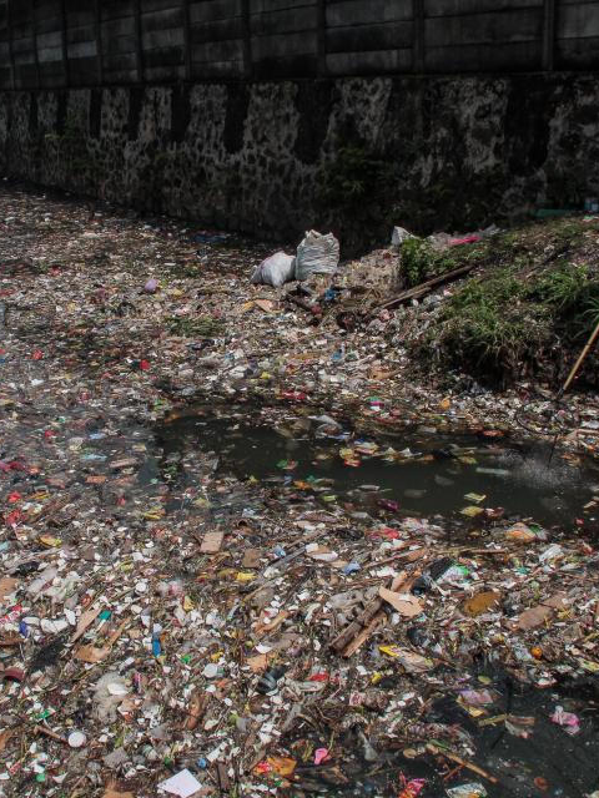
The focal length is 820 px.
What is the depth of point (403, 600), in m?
3.510
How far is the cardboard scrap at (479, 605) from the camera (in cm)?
347.5
